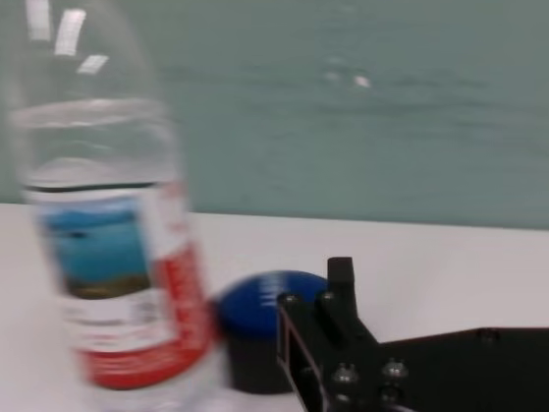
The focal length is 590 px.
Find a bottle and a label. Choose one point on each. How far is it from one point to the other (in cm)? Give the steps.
Bottle: at (94, 142), depth ≈ 22.6 cm
Label: at (119, 242), depth ≈ 23.6 cm
Offset across the image ≈ 3.9 cm
Depth offset = 23.6 - 22.6 = 1.0 cm
Distance = sqrt(offset across the image^2 + depth offset^2) = sqrt(3.9^2 + 1.0^2) = 4.0 cm
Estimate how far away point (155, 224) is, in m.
0.243
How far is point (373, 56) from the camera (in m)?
0.486
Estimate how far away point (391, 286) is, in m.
0.406
